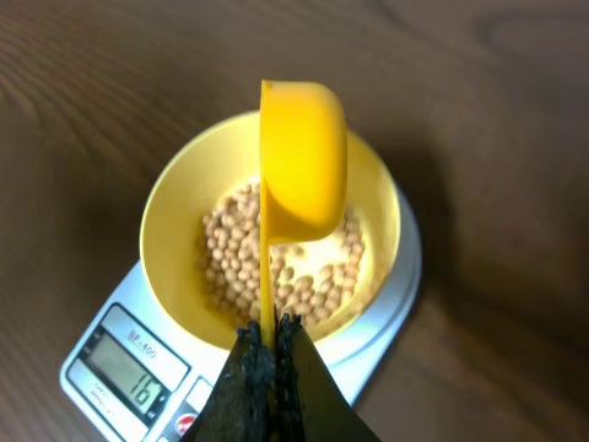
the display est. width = 0.019 m
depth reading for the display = 0.236 m
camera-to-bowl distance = 0.215 m
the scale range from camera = 0.230 m
